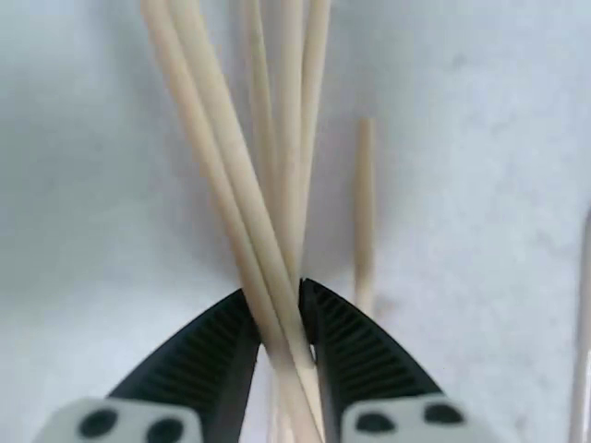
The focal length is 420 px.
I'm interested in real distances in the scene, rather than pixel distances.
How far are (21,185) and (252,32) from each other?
8.0 centimetres

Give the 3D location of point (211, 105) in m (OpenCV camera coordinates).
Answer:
(-0.025, -0.031, 0.111)

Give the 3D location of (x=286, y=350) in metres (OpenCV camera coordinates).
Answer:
(-0.005, 0.038, 0.125)

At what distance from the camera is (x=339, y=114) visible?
127 mm

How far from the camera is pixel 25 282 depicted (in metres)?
0.128

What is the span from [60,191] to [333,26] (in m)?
0.093

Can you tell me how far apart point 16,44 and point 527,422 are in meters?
0.215

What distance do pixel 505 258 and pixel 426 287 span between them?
30mm

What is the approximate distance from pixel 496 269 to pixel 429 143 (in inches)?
2.02

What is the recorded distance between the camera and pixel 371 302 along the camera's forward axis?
141mm

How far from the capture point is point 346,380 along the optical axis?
0.290ft

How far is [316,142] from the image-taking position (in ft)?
0.410

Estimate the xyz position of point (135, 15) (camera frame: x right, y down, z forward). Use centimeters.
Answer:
(-4.7, -5.7, 11.5)

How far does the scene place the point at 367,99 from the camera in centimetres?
12.7

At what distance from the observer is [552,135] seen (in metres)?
0.138

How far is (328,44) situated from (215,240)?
69 mm

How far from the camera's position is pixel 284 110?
0.117 metres

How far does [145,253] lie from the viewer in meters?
0.132
